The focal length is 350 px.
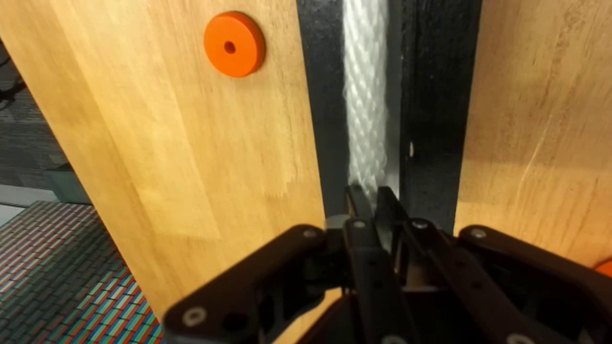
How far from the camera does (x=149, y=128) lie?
279 mm

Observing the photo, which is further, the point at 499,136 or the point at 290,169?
the point at 290,169

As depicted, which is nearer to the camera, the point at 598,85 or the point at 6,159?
the point at 598,85

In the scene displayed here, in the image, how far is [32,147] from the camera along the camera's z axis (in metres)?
1.554

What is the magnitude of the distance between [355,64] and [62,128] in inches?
11.43

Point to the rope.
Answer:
(365, 86)

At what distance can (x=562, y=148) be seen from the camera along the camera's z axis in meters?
0.196

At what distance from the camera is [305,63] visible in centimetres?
15.3

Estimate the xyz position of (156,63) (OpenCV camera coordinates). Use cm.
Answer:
(-10.5, -7.7, 24.3)

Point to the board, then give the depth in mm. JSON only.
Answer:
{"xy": [433, 95], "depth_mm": 147}

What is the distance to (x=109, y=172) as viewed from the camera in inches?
12.81

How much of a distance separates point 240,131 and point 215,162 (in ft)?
0.136

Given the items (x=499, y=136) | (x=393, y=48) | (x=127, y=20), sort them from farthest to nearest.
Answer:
(x=127, y=20), (x=499, y=136), (x=393, y=48)

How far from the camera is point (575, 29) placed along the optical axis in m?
0.165

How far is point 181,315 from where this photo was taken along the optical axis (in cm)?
8.4

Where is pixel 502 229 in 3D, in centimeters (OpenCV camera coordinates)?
(13.2, 3.8, 23.7)

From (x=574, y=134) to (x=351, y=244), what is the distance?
0.523ft

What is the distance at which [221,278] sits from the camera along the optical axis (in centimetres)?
9.7

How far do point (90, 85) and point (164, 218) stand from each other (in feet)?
0.441
